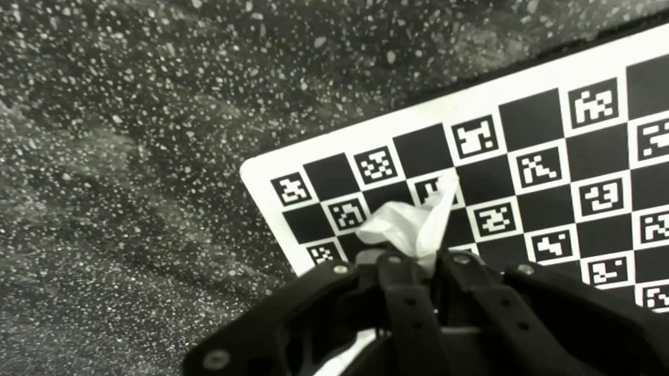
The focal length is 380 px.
From the camera, how far is the small crumpled paper at <405, 224>? 147 millimeters
Please identify which of point <57, 284> and the black-and-white checkered board at <546, 204> is nearest the camera. The black-and-white checkered board at <546, 204>
Which is at a greater distance from the camera, point <629, 85> or point <40, 67>? Point <40, 67>
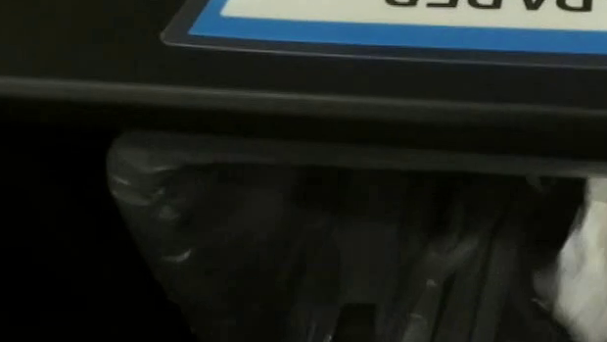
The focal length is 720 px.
From the camera, how far is the bin at <433, 101>? 217 millimeters
Please identify which of point <276, 26> and point <185, 291> is nearest the camera. Point <276, 26>
Which is at a greater distance from the camera, point <237, 209> or point <571, 7>? Point <237, 209>
